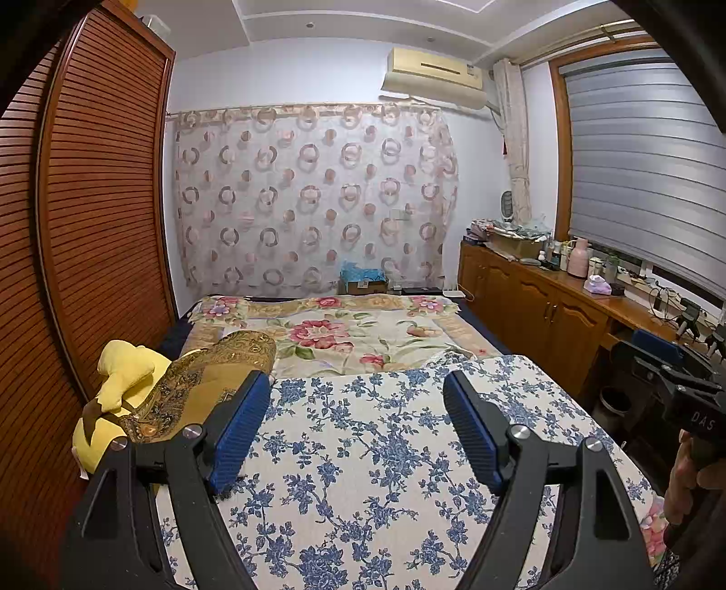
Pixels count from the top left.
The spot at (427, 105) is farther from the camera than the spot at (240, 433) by 164 centimetres.
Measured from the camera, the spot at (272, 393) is 43 centimetres away.
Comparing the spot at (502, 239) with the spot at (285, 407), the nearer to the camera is the spot at (285, 407).
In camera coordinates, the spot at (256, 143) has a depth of 170 centimetres.
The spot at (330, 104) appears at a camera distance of 166 centimetres.
